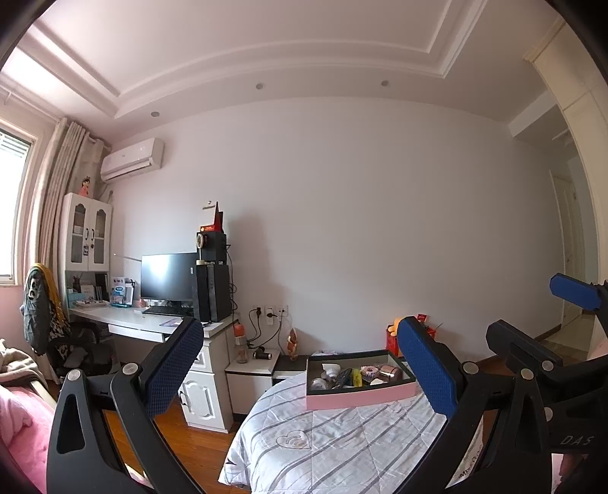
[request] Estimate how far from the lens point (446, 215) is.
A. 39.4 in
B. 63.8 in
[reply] B
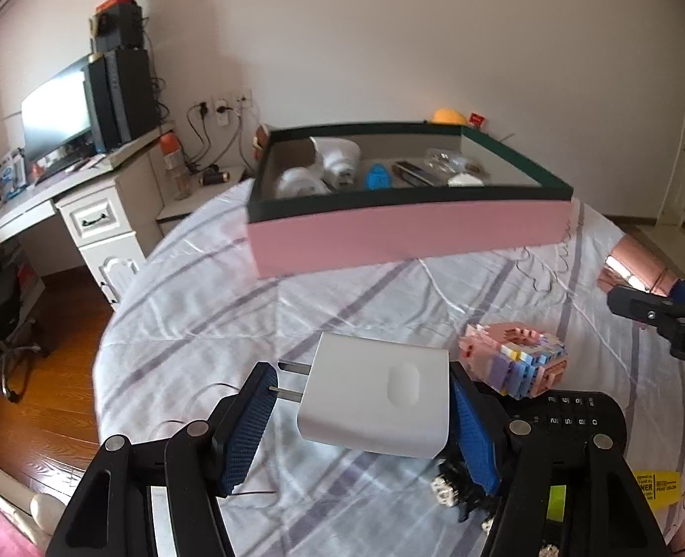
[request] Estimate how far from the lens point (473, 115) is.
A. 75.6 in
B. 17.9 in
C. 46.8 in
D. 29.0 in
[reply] C
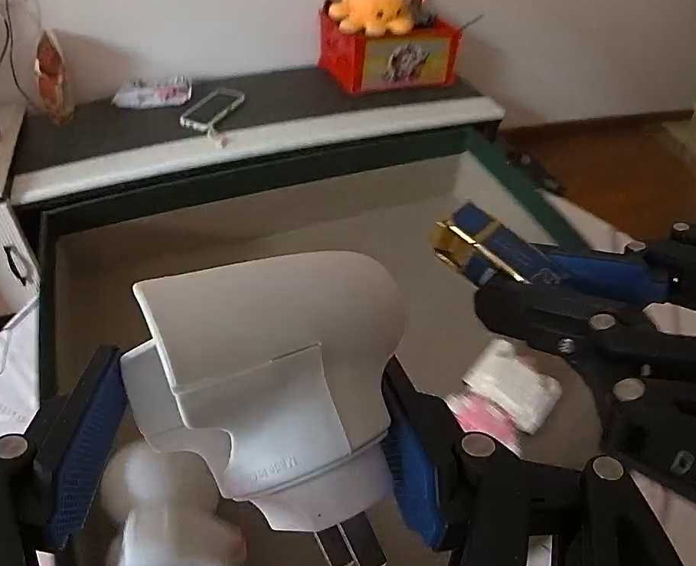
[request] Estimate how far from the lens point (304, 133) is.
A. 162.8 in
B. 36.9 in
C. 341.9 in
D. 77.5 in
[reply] B
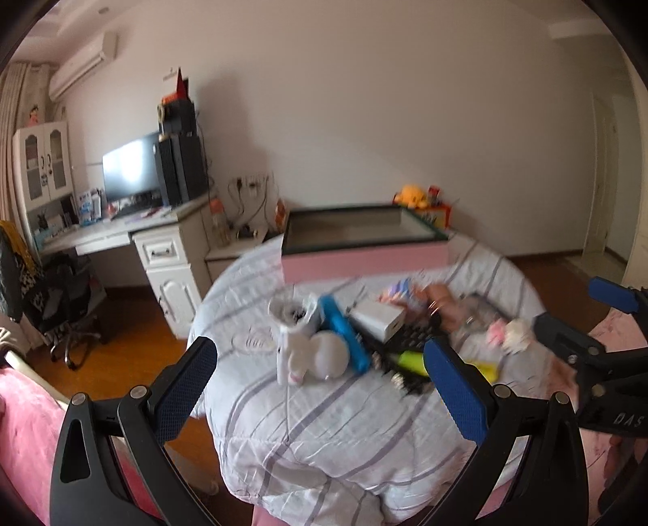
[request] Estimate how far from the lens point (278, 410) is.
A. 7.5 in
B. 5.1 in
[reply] A
